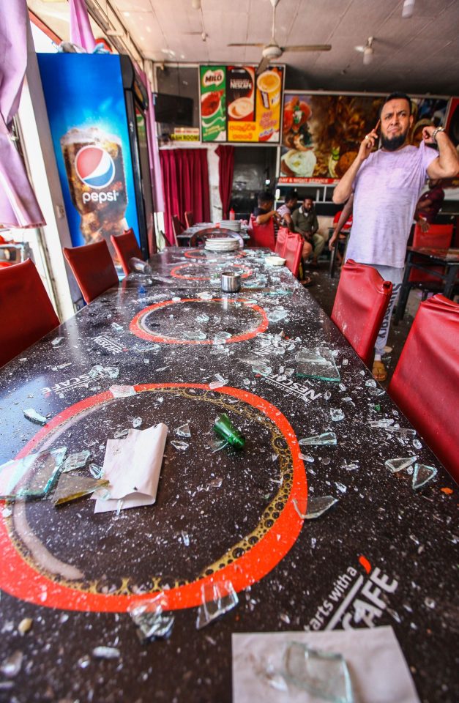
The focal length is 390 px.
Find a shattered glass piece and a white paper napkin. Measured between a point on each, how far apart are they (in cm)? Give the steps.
Shattered glass piece: pixel (75, 488), depth ≈ 55.5 cm
White paper napkin: pixel (133, 469), depth ≈ 58.0 cm
Offset in the image plane ≈ 7.8 cm
Depth offset = 58.0 - 55.5 = 2.5 cm
Straight-line distance = sqrt(offset in the image plane^2 + depth offset^2) = sqrt(7.8^2 + 2.5^2) = 8.2 cm
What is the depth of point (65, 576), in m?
0.46
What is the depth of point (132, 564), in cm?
47.0
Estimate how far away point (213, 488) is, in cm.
56.0
